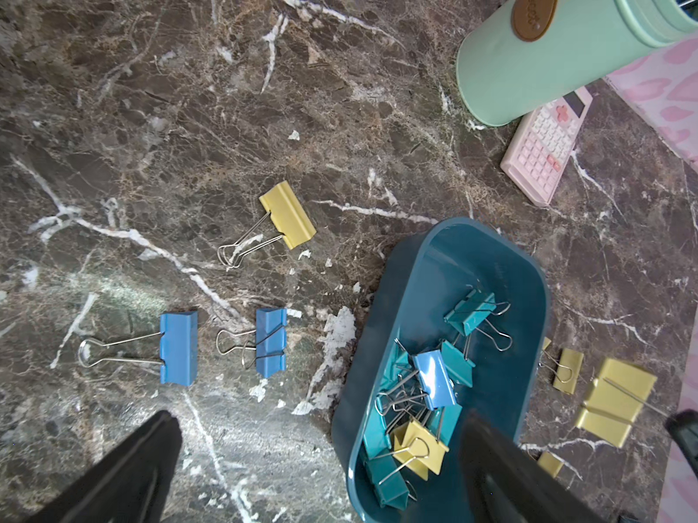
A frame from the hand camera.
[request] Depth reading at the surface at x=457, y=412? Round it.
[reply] 32 cm.
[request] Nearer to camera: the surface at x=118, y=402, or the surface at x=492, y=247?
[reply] The surface at x=118, y=402.
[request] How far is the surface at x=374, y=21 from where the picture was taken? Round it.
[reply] 30 cm.
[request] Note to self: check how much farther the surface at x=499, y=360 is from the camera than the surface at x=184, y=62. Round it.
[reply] 10 cm.
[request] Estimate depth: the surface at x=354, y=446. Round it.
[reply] 22 cm.
